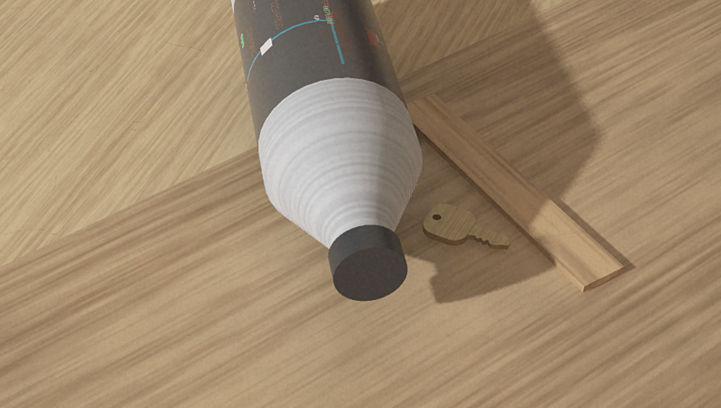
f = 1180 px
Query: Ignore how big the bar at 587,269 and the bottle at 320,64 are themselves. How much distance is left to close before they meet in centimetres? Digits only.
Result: 1.6
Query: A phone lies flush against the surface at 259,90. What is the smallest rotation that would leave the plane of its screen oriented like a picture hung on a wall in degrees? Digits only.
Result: 28
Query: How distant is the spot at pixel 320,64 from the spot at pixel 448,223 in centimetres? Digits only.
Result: 9.3
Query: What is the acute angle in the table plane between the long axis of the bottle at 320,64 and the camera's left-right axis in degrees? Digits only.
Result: 80
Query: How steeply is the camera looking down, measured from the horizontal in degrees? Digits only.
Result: 42
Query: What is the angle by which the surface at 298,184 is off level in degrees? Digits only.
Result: 66
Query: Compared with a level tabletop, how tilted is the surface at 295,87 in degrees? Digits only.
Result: 28
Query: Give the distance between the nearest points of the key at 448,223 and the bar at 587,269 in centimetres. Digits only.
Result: 0.9
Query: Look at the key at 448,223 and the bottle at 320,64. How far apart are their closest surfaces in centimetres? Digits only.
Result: 1.3
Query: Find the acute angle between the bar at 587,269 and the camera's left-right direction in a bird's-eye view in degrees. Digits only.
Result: 58
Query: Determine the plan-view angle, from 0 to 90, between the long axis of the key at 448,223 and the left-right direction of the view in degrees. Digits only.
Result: 28
